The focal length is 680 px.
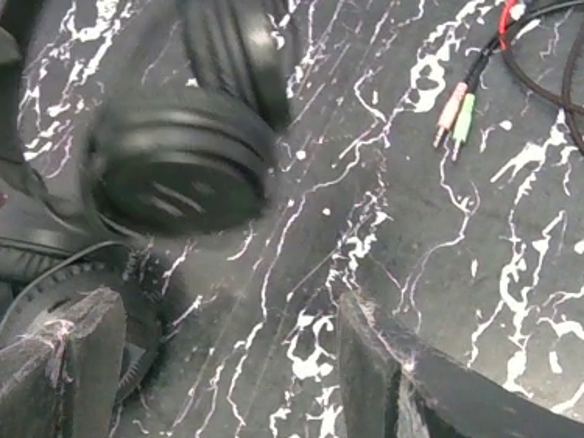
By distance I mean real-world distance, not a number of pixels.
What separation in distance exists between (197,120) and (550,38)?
0.976 feet

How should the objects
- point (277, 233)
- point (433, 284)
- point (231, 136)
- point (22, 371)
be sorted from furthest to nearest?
point (277, 233) > point (433, 284) > point (231, 136) > point (22, 371)

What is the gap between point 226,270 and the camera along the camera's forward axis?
18.16 inches

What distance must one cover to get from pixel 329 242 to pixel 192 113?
0.714ft

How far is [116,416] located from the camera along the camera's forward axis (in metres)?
0.448

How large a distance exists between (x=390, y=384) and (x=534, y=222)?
0.340 m

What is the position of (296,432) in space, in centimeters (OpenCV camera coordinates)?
(0.2, 12.8, 40.5)

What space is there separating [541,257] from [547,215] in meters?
0.026

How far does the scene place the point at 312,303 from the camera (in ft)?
1.416

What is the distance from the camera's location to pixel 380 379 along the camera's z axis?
0.095 meters

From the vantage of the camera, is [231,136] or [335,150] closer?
[231,136]

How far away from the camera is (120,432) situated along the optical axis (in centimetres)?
44.4

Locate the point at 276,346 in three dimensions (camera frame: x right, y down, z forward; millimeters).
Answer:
(-10, 81, 429)

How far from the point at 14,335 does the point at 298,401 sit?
0.172 m

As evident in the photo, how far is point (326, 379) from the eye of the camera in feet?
1.347

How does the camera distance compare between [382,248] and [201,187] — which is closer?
[201,187]

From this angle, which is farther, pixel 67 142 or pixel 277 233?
pixel 67 142

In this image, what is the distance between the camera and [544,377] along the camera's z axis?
0.371 meters

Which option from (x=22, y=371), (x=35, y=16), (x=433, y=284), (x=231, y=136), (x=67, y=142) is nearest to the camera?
(x=22, y=371)

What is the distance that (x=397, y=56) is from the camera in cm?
47.8

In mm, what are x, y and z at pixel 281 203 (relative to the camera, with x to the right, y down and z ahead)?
(-8, -11, 466)

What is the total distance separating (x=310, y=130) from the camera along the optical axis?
1.574 feet

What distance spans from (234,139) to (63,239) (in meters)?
0.206
